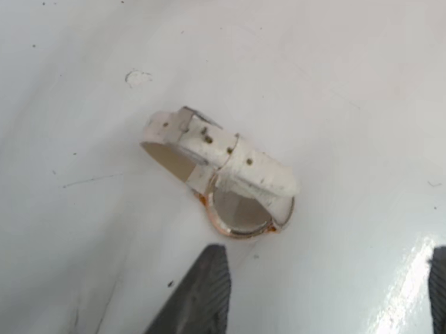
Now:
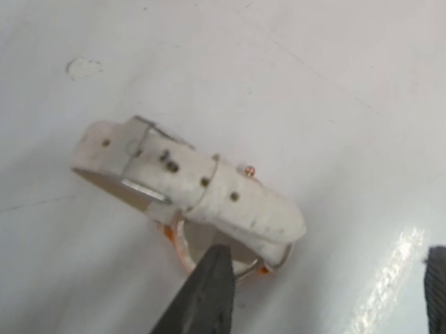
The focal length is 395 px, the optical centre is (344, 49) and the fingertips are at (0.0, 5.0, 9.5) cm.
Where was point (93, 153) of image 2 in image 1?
[157, 131]
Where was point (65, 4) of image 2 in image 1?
[124, 29]
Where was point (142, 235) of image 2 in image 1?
[184, 199]
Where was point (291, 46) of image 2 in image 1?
[295, 58]
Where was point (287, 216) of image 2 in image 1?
[286, 177]
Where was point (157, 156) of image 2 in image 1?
[199, 132]
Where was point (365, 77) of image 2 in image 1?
[354, 83]
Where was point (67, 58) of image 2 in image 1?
[126, 71]
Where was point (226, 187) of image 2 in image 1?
[244, 155]
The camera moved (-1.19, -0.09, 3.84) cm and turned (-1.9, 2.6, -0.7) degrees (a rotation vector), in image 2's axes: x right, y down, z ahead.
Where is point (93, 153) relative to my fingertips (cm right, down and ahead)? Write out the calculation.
Same point in image 1: (157, 131)
Lens distortion: small
Corrected for the turn = (157, 131) rotated by (1.9, -2.6, 0.7) degrees = (135, 117)
Disparity in x = 135 − 93 = 42 px
Pixels from centre = 135 − 344 = -209 px
Depth = (focal length × move right − pixels from centre × move ahead) ÷ disparity = (395 × (-1.19) − (-209) × 3.84) ÷ 42 = (-470.05 − (-802.56)) ÷ 42 = 332.51 ÷ 42 = 7.9 cm
Right of the camera ≈ -5.0 cm
Down from the camera ≈ 1.9 cm
From the fingertips = (right, down, depth) − fingertips = (-5.0, 1.9, 7.9) − (0.0, 5.0, 9.5) = (-5.0, -3.1, -1.6) cm
Between the fingers? no
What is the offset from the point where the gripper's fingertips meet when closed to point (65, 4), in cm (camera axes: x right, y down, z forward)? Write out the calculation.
Same point in image 1: (124, 29)
Lens distortion: small
Corrected for the turn = (124, 29) rotated by (1.9, -2.6, 0.7) degrees = (100, 12)
Disparity in x = 100 − 65 = 35 px
Pixels from centre = 100 − 344 = -244 px
Depth = (focal length × move right − pixels from centre × move ahead) ÷ disparity = (395 × (-1.19) − (-244) × 3.84) ÷ 35 = (-470.05 − (-936.96)) ÷ 35 = 466.91 ÷ 35 = 13.3 cm
Right of the camera = (x − centre x) × depth ÷ focal length = (65 − 344) × 13.3 ÷ 395 = -9.4 cm
Down from the camera = (y − centre y) × depth ÷ focal length = (4 − 49) × 13.3 ÷ 395 = -1.5 cm
From the fingertips = (right, down, depth) − fingertips = (-9.4, -1.5, 13.3) − (0.0, 5.0, 9.5) = (-9.4, -6.5, 3.8) cm
Between the fingers? no
